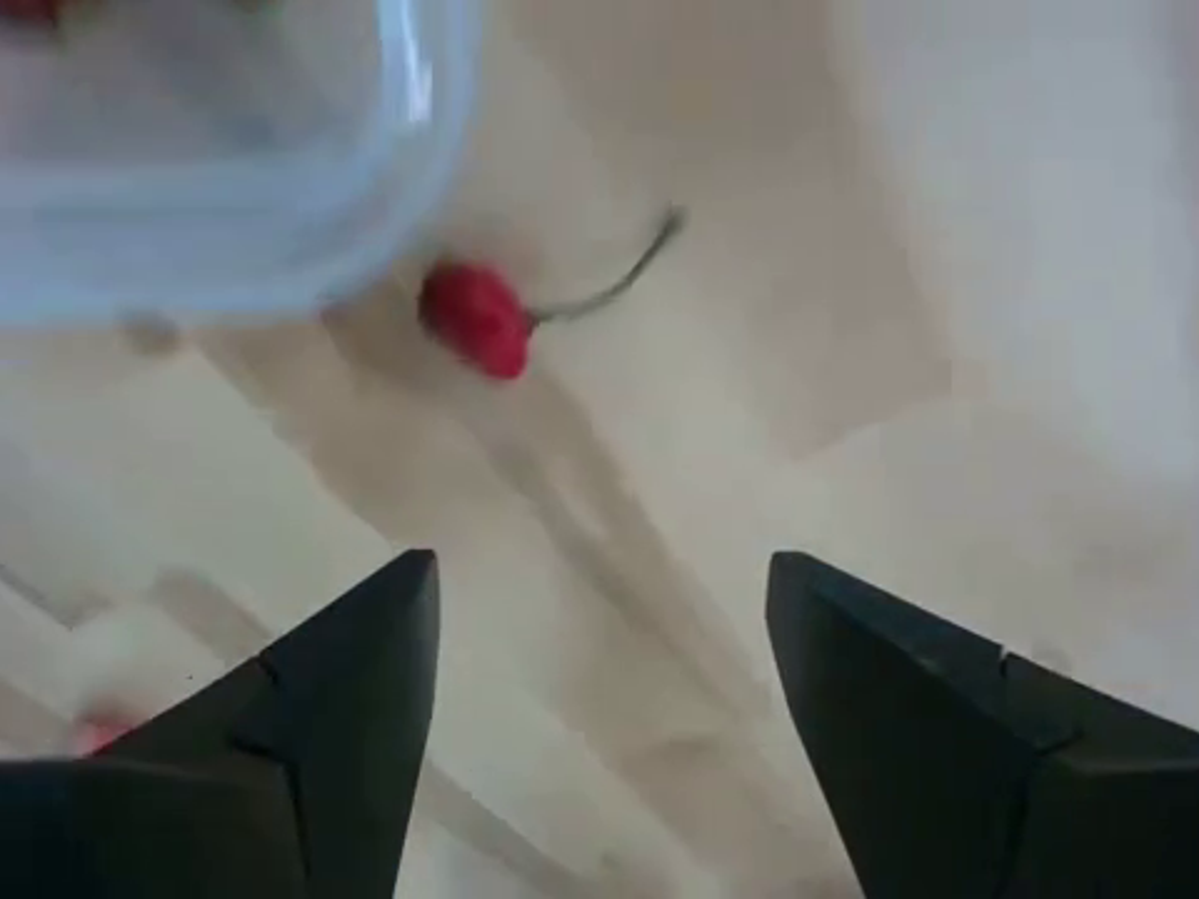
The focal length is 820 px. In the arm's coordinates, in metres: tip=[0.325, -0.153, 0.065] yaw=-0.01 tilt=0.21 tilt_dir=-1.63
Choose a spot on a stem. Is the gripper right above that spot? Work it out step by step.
Stem: pixel (608, 293)
Where the gripper would land: (605, 357)
Error right in the picture ≈ 0.000 m
Error up in the picture ≈ 0.014 m
Picture right, in the arm's axes = (cos(yaw), sin(yaw)) = (cos(-0.01), sin(-0.01)) = (1.000, -0.010)
Picture up, in the arm's axes = (-sin(yaw), cos(yaw)) = (0.010, 1.000)
Move = error right × picture right + error up × picture up = 0.000 × (1.000, -0.010) + 0.014 × (0.010, 1.000) = (0.000, 0.014) m
Goal = tip + move = (0.325, -0.153) + (0.000, 0.014) = (0.325, -0.139) m
Distance to move = √(0.000² + 0.014²) = 0.014 m
Lined up (within 0.02 m)? 0.014 < 0.02, so yes
